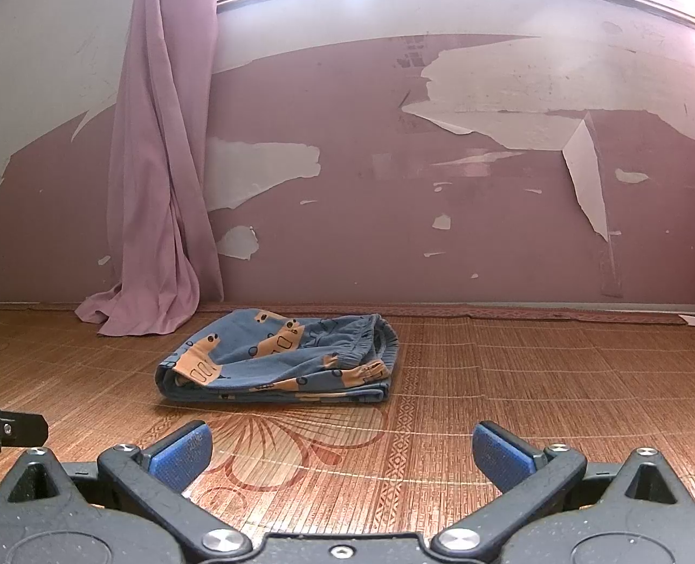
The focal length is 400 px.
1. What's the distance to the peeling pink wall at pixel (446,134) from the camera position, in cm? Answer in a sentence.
The range from the camera to the peeling pink wall at pixel (446,134) is 59.4 centimeters.
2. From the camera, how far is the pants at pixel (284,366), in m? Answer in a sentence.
The distance from the camera to the pants at pixel (284,366) is 0.371 meters.
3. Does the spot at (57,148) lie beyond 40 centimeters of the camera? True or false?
True.
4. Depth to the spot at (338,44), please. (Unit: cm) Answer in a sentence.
The depth of the spot at (338,44) is 60.0 centimeters.
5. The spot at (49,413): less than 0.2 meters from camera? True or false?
False.
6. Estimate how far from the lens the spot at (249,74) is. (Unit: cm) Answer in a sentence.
The z-distance from the camera to the spot at (249,74) is 63.9 centimeters.
